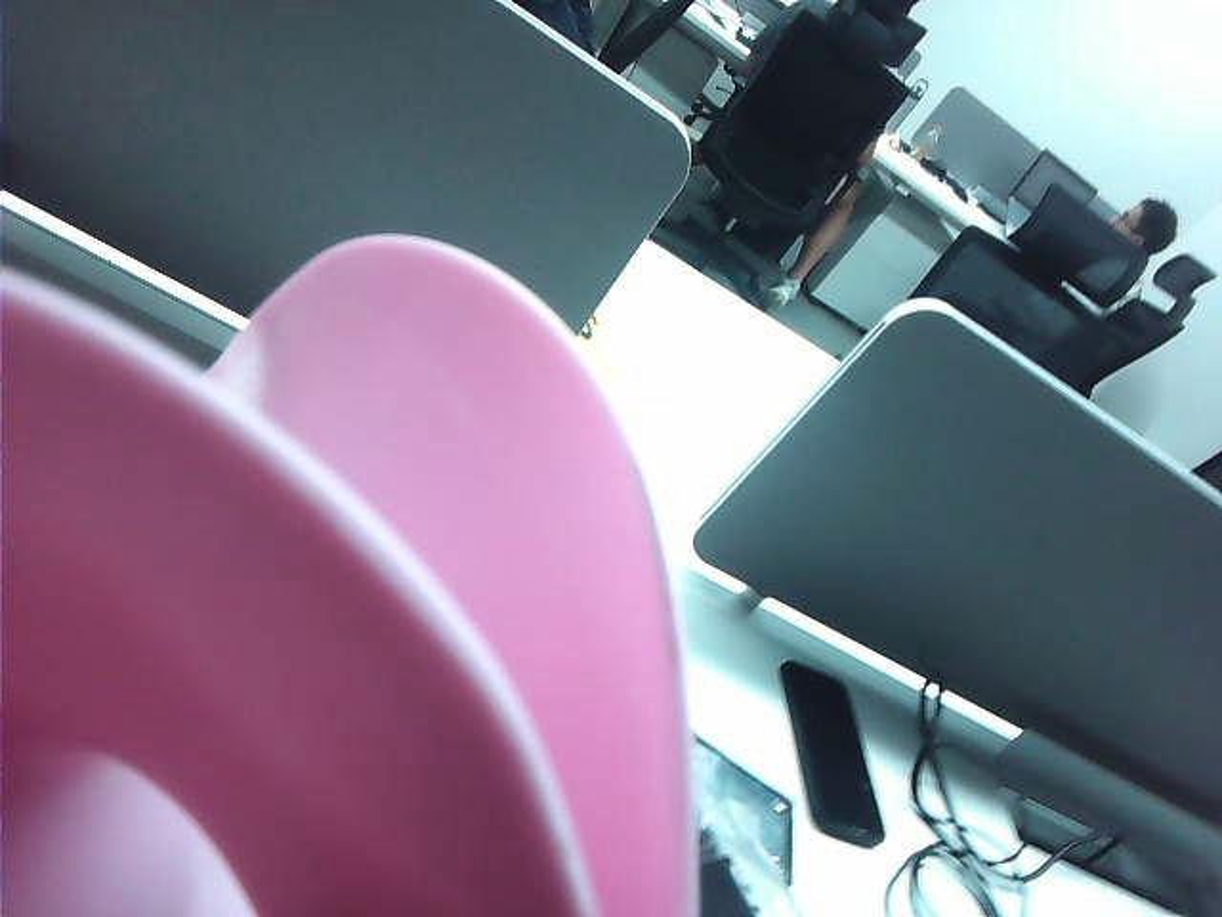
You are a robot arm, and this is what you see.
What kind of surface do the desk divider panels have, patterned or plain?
The desk divider panels have a plain, dark grey surface with a light-coloured edge.
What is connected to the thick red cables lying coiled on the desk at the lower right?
The cables are black, not red.
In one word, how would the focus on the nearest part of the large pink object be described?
Blurry
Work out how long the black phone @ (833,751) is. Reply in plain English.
It's about 16.6 cm long.
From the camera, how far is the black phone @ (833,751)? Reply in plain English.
It's 77.4 cm away.
